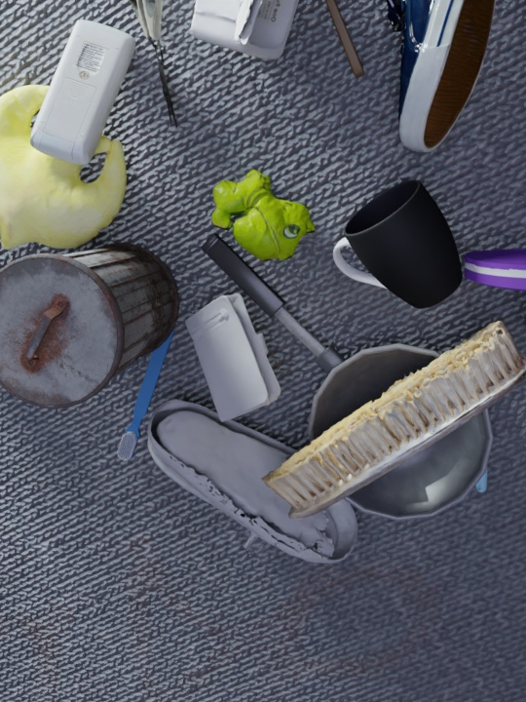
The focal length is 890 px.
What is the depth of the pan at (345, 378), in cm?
89.0
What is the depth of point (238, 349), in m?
0.87
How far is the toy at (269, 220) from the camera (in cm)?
86.6
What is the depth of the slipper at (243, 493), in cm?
92.1
